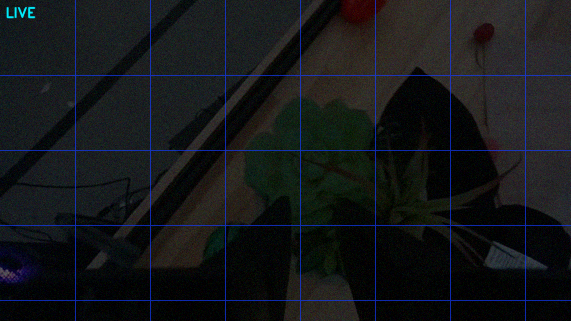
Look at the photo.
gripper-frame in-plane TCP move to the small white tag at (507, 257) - right by 19.4 centimetres and down by 11.7 centimetres
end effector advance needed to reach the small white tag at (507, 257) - 12.3 centimetres
